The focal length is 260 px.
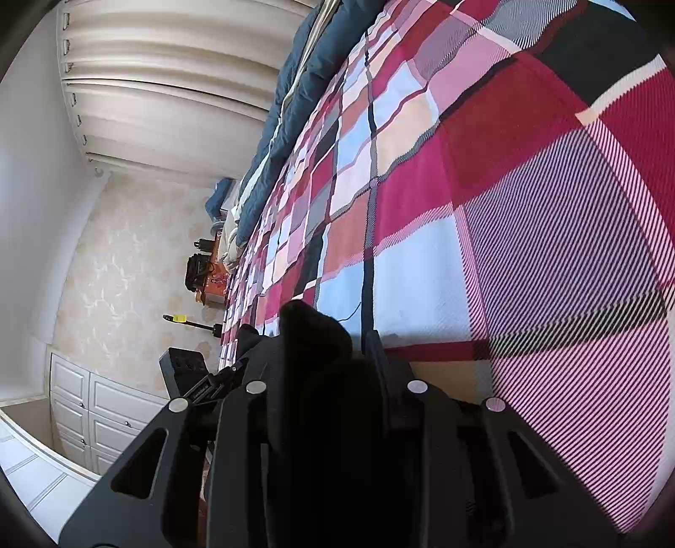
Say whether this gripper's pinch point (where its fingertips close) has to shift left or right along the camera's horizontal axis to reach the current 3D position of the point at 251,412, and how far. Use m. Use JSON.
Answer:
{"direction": "left", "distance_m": 0.027}

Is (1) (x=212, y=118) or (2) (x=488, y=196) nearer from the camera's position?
(2) (x=488, y=196)

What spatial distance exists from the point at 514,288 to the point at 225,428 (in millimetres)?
93

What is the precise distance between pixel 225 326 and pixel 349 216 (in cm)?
118.9

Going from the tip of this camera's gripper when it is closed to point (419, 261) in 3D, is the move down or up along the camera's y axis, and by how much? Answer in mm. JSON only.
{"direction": "up", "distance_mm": 42}

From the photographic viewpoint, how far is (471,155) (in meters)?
0.095

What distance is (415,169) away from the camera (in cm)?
13.5

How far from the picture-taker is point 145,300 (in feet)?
6.071

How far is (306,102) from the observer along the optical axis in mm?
530

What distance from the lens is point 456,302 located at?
88 mm

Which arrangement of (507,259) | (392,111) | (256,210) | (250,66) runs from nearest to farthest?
(507,259) < (392,111) < (256,210) < (250,66)

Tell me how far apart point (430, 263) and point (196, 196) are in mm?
2647

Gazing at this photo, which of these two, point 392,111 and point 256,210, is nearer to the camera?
point 392,111

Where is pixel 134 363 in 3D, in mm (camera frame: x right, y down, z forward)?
(-1779, 789, 1666)

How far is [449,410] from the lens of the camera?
0.062 m

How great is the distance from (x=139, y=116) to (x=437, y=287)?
208.5 centimetres

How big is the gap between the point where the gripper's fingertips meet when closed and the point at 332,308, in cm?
5.1

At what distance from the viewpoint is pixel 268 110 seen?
1.266 metres

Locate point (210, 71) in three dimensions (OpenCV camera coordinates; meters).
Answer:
(-0.720, -1.149, 1.006)

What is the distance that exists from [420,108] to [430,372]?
0.159 metres

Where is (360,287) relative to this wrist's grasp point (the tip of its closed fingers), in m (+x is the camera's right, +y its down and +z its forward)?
(0.013, -0.028, 0.025)

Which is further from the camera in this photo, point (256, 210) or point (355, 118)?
point (256, 210)

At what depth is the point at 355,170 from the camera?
0.703 feet

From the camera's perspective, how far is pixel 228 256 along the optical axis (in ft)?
4.372

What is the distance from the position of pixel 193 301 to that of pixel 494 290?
7.841 feet

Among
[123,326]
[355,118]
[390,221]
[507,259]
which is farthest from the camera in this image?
[123,326]

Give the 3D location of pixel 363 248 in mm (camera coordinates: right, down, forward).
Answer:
(16, -16, 165)
